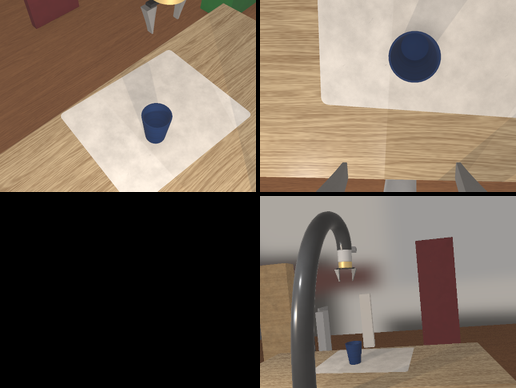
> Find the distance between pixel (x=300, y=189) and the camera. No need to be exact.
It's about 162cm away.
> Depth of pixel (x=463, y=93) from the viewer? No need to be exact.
56cm.
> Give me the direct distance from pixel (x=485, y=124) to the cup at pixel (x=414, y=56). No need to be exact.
Roughly 19cm in a straight line.
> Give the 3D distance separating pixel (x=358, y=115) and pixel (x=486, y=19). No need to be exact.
They're about 30cm apart.
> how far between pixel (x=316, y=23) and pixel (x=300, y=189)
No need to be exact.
My estimate is 131cm.
